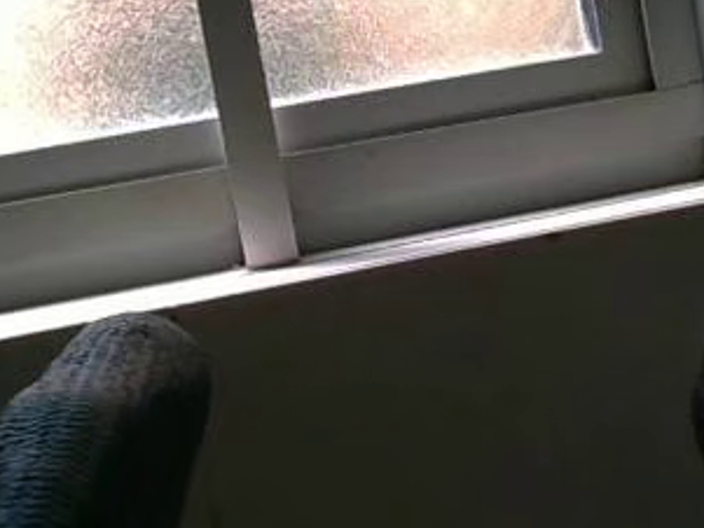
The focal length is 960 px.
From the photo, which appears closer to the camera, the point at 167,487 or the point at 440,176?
the point at 167,487

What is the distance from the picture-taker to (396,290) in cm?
28.2

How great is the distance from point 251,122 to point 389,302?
87mm

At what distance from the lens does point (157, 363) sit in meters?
0.090

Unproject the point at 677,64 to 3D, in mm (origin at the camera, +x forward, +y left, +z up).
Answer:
(370, -129, 79)

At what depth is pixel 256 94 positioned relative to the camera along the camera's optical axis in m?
0.325

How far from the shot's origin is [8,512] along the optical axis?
6.6 cm

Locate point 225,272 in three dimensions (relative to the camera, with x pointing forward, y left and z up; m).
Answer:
(0.345, 0.045, -0.003)

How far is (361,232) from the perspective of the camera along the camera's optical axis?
1.187 feet

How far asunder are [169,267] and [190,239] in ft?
0.042

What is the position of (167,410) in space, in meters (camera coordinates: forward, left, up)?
(0.089, 0.017, -0.013)

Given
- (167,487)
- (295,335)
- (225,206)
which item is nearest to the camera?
(167,487)

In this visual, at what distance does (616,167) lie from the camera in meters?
0.371

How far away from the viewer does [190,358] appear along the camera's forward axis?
0.097 m

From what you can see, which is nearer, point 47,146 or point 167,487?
point 167,487

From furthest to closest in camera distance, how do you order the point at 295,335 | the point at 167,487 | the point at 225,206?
the point at 225,206, the point at 295,335, the point at 167,487

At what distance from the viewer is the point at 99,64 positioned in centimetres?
36.2

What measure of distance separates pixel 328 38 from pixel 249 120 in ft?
0.216

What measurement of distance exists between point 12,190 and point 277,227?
0.101 m

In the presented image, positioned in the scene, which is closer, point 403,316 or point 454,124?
point 403,316

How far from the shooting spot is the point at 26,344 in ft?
0.893

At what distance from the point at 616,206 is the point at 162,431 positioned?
0.258 meters

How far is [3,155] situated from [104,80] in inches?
1.80
